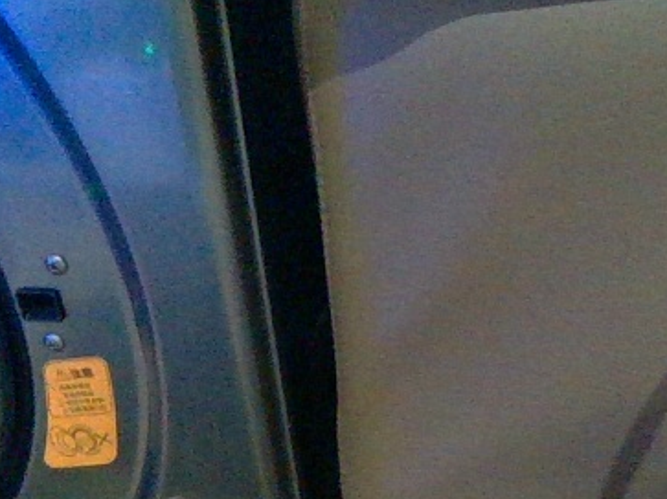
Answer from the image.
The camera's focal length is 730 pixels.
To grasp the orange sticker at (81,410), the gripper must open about 3.1 cm.
